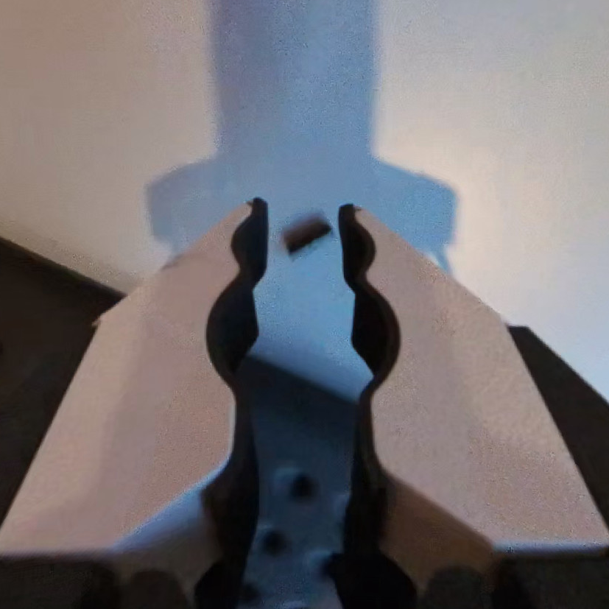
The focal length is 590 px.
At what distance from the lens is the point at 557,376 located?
86 mm

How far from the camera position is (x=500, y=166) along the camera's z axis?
6.98 inches

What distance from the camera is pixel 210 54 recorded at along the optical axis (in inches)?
6.93

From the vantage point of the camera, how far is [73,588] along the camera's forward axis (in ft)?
0.21

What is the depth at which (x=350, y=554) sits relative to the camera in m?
0.20

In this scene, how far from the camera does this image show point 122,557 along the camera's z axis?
0.216 feet
